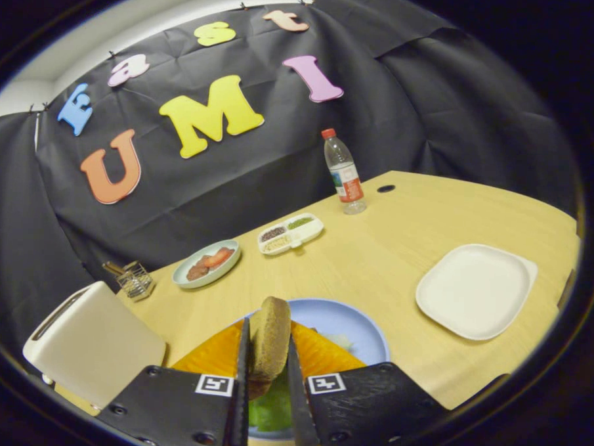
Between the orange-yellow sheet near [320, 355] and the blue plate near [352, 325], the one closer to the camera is the orange-yellow sheet.
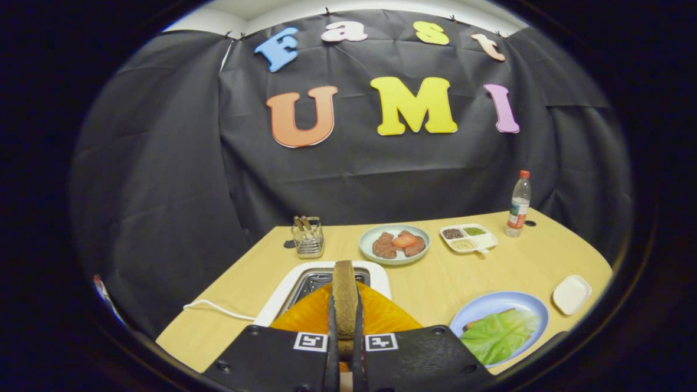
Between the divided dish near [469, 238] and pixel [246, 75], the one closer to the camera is the divided dish near [469, 238].
